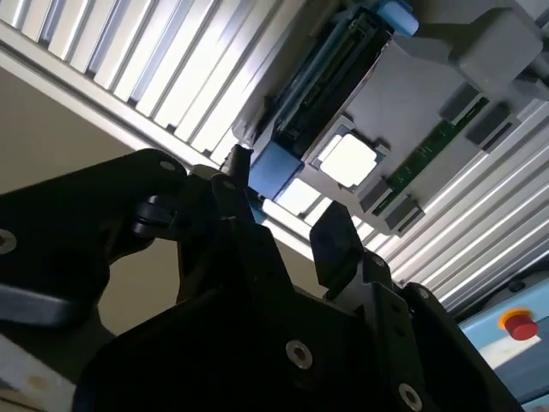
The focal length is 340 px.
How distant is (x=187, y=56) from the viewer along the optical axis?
28.6cm

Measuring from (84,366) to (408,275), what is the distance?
0.402 m

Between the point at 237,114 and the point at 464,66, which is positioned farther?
the point at 237,114

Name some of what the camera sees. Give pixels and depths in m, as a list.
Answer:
- red button (521, 326): 0.367 m

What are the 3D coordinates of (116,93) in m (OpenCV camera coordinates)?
(-0.141, -0.100, 0.303)

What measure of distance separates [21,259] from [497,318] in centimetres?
46.1

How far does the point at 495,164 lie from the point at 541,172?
0.050 m

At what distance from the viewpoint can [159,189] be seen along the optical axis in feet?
0.323

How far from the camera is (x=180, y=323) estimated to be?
6.9 centimetres

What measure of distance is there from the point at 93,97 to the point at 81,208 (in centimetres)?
27.6

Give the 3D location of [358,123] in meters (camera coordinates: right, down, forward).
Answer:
(0.077, -0.073, 0.305)

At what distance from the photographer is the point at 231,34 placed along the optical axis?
277 mm

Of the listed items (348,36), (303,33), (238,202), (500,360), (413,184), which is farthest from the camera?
(500,360)

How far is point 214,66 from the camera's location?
0.952 feet

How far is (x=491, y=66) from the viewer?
0.155 m

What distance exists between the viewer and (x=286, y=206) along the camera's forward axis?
35.8 cm

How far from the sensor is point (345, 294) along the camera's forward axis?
0.377ft

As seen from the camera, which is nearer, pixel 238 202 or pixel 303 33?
pixel 238 202
